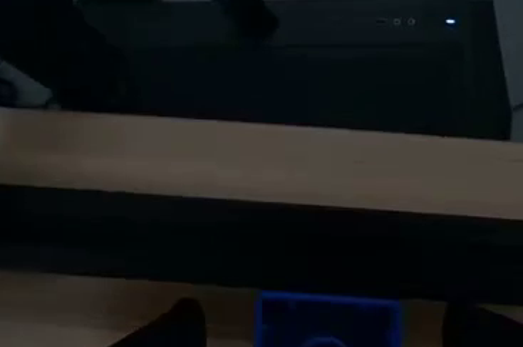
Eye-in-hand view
distance gripper fingertips→the blue block? 10 mm.
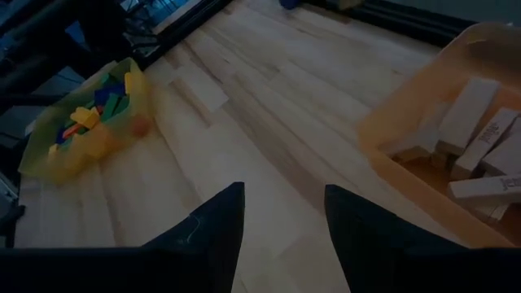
distance gripper fingertips→the tan wooden block at (458, 125)? 213 mm.
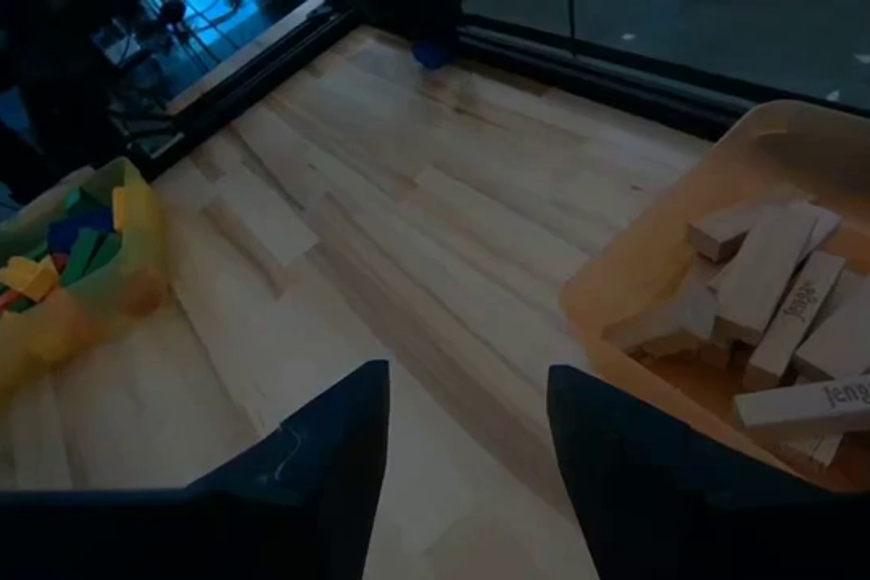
distance gripper fingertips→the tan wooden block at (751, 289)? 206 mm.
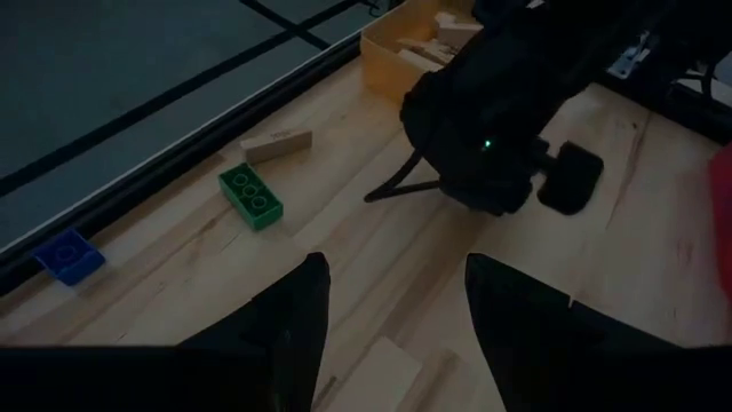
distance gripper fingertips→the blue block at (66, 255)? 311 mm.
